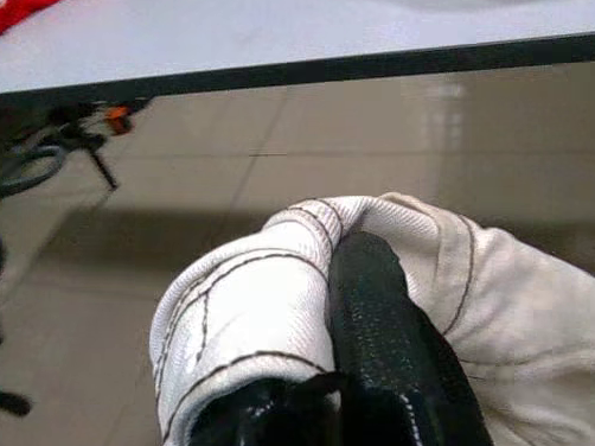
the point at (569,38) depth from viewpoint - 22.5 centimetres
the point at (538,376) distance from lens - 10.2 centimetres
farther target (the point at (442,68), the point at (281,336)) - the point at (442,68)
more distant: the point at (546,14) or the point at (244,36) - the point at (244,36)
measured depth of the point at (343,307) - 6.8 centimetres
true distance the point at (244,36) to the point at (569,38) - 18.7 centimetres
